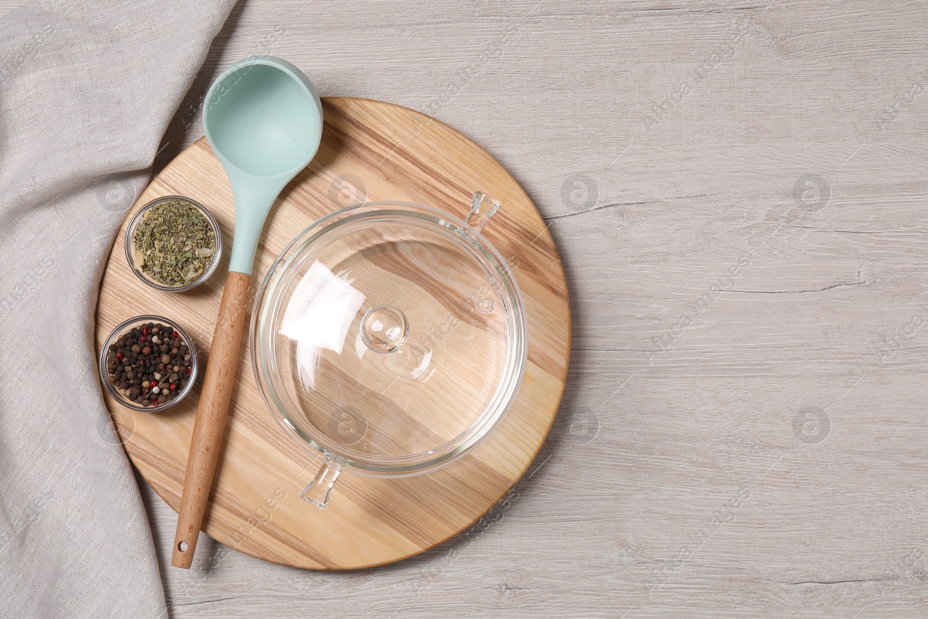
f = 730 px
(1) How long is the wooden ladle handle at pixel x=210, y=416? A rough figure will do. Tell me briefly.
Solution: Maybe 18cm.
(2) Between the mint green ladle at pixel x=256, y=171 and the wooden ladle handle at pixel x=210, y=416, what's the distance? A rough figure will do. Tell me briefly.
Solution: I get 15cm.
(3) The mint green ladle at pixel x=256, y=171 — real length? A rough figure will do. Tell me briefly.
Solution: Somewhere around 31cm.
